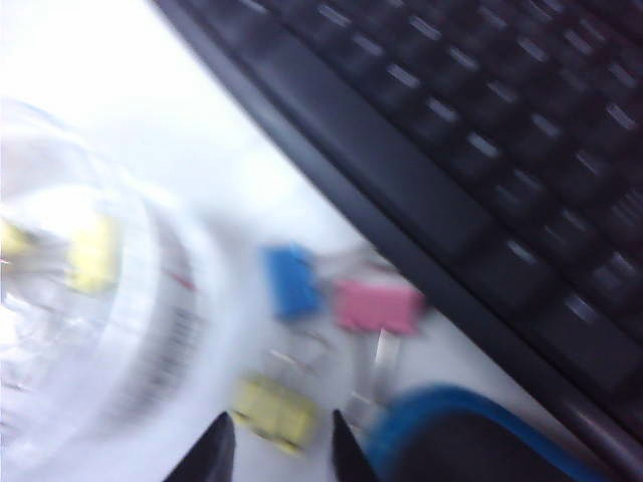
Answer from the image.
Q: Quick one: depth of the blue clip @ (292, 282)?
[A] 32.3 cm
[B] 15.7 cm
A: [B] 15.7 cm
Q: Give me a length estimate for the blue clip @ (292, 282).
[A] 2.7 cm
[B] 5.2 cm
A: [A] 2.7 cm
Q: How far is the pink clip @ (379, 306) from where the picture was taken?
[A] 15.3 cm
[B] 48.5 cm
[C] 22.5 cm
[D] 33.0 cm
A: [A] 15.3 cm
